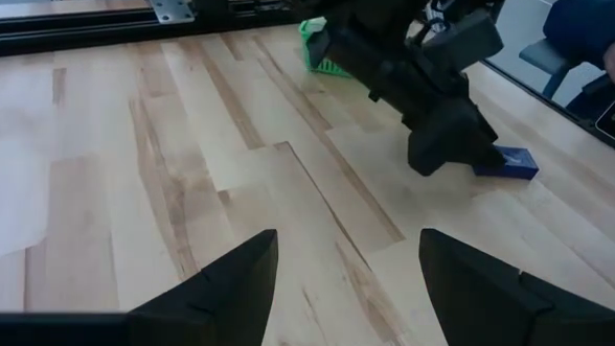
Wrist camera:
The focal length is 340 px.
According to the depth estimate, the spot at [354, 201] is 31.2 cm from the camera.
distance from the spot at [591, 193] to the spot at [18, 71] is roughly 66.5 cm
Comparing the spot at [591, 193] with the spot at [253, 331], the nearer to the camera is the spot at [253, 331].
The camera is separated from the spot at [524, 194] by 32.9 cm.
